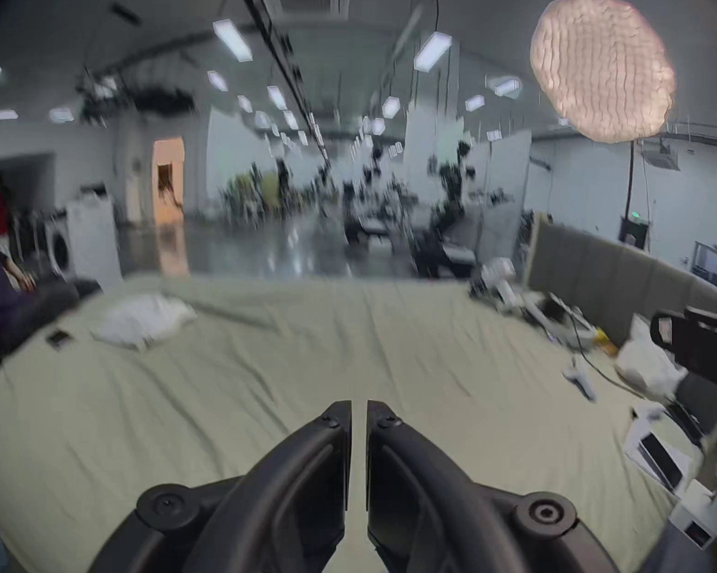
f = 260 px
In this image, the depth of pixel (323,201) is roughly 6.8 meters.
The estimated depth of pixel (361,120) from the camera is 6.3 meters.
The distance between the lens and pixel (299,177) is 6.6 meters.
